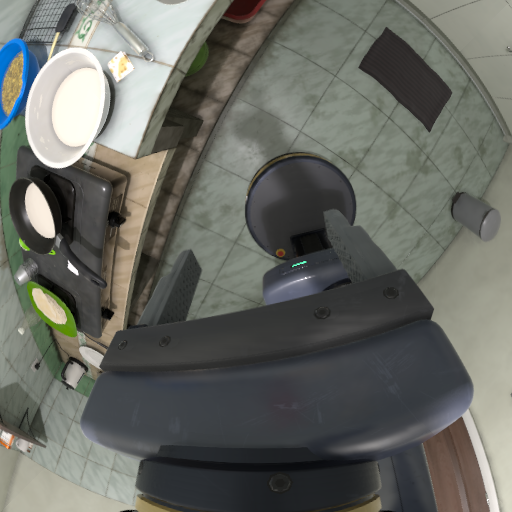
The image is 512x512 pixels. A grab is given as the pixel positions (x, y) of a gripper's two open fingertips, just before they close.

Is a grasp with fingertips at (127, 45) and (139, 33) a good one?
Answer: Yes

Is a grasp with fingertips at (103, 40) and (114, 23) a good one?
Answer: No

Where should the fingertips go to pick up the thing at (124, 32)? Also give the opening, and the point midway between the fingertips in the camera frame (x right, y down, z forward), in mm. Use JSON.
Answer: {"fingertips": [[125, 47], [141, 31]], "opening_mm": 44, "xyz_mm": [-234, -412, 250]}

